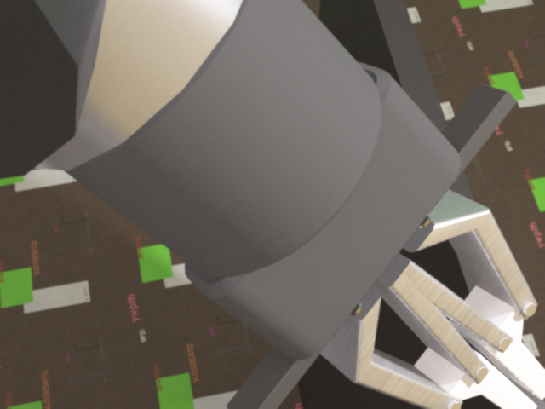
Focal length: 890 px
Depth comparison of the spot at pixel (142, 53) and the spot at pixel (95, 360): the farther is the spot at pixel (95, 360).
Between the spot at pixel (162, 214) and the spot at pixel (285, 262), the distance is 45 millimetres.
Checking the spot at pixel (496, 319) against the spot at pixel (162, 214), the one with less depth is the spot at pixel (162, 214).
The estimated depth of the spot at pixel (341, 313) from the camera is 265 millimetres.
